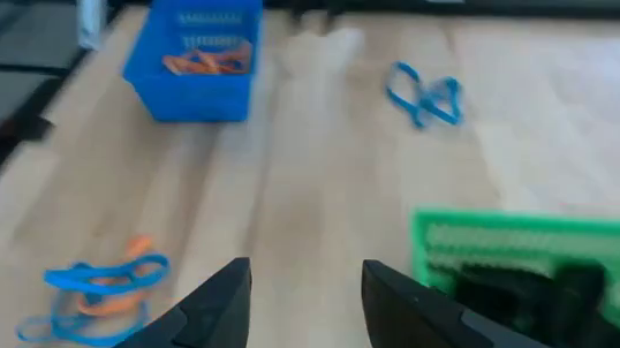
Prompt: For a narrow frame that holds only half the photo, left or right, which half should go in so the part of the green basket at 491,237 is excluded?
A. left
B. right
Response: A

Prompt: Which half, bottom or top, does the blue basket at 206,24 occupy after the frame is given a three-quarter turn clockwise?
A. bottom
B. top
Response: A

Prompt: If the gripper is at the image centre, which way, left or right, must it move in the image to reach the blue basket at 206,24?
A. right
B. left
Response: B

